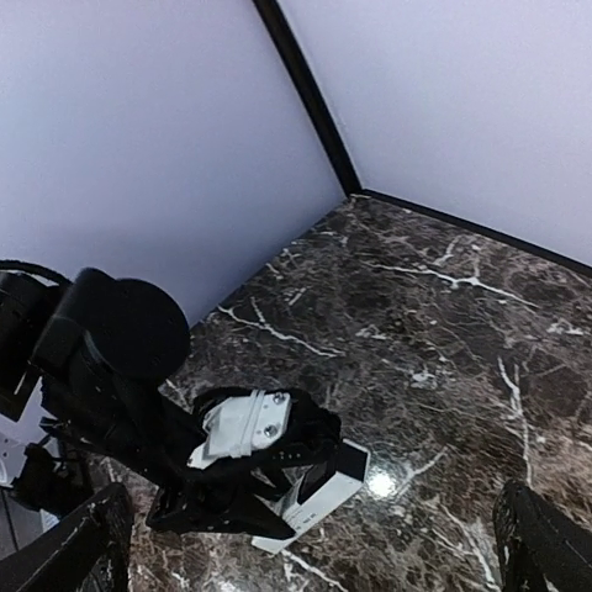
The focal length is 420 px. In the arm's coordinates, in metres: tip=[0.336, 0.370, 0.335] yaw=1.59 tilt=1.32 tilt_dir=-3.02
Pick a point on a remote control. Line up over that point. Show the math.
Remote control: pixel (342, 484)
Where the gripper would land: below the image
Offset right in the image: about -0.035 m
Offset up in the image: about 0.066 m
Image right, in the arm's axes = (cos(yaw), sin(yaw)) = (cos(1.59), sin(1.59)) = (-0.019, 1.000)
Image up, in the arm's axes = (-sin(yaw), cos(yaw)) = (-1.000, -0.019)
Move = offset right * image right + offset up * image up = -0.035 * (-0.019, 1.000) + 0.066 * (-1.000, -0.019) = (-0.065, -0.036) m
Target = tip + move = (0.336, 0.370) + (-0.065, -0.036) = (0.271, 0.334) m
Distance to move = sqrt((-0.065)^2 + (-0.036)^2) = 0.074 m
Lined up to begin with (within 0.02 m)? 0.074 >= 0.02, so no
